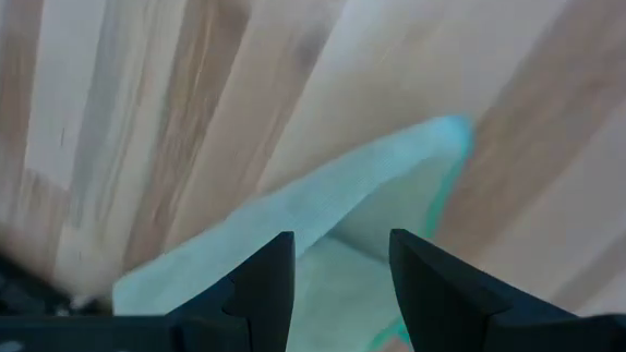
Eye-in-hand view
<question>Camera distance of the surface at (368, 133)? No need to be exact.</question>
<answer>0.19 m</answer>
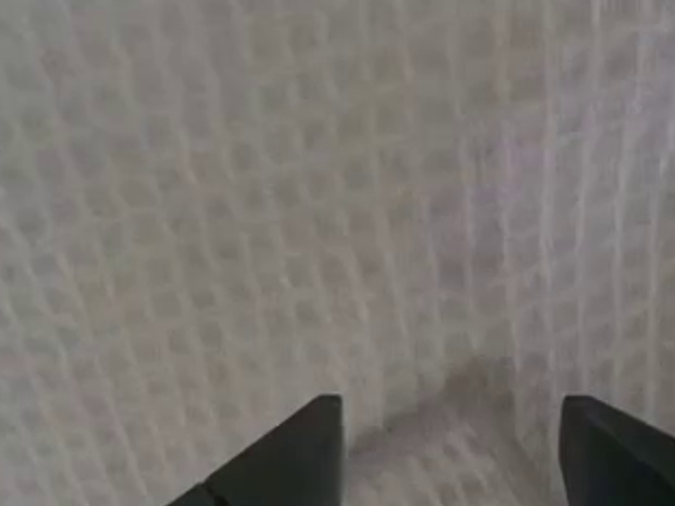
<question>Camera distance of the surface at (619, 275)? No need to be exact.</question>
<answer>0.13 m</answer>
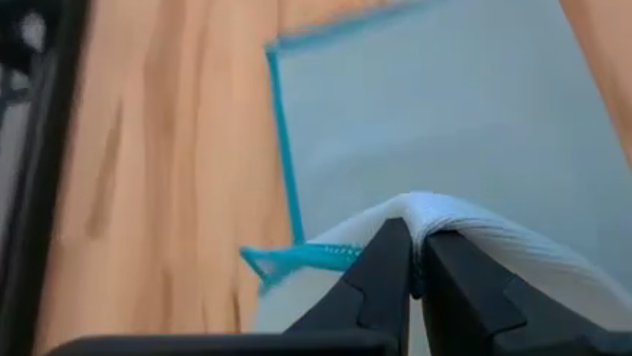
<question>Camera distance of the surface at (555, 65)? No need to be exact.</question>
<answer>0.23 m</answer>
